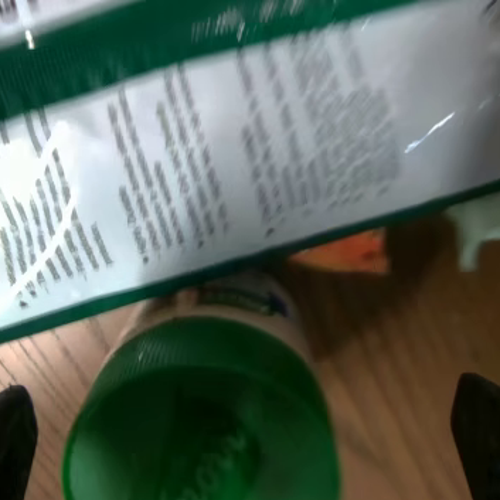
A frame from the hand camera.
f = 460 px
After mirroring the image left-to-right, which would appear higher, the packet located at (58, 156) or the green-lidded jar located at (200, 434)? Answer: The packet
Would a line sliding down from the top of the photo reach the green-lidded jar located at (200, 434) before the packet located at (58, 156)? Answer: No
If I flick the packet located at (58, 156) sideways toward whichever left-or-right border of the image is farthest, does it go left or right? Answer: Right
